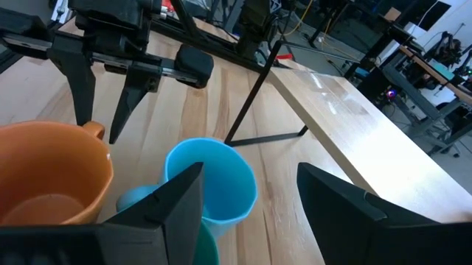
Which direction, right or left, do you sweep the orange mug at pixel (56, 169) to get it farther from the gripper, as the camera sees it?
left

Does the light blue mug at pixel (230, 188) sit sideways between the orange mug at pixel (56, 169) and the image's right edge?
yes

